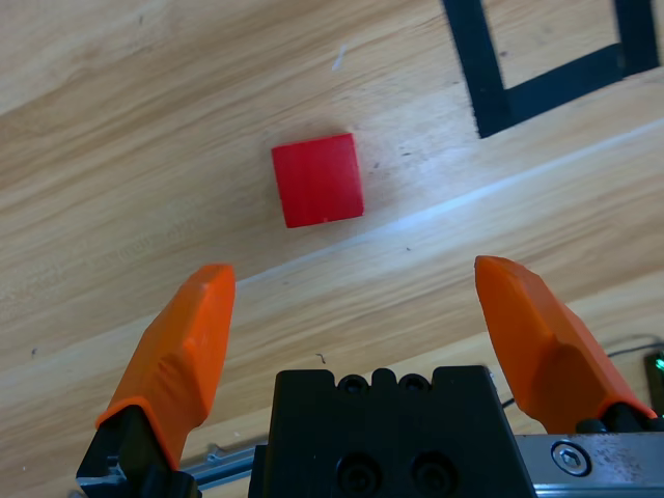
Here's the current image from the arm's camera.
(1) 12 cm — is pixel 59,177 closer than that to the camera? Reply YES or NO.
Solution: NO
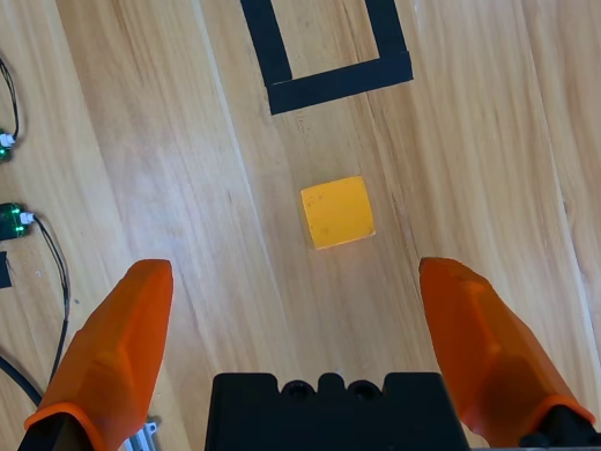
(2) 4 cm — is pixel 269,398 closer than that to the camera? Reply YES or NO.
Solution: NO
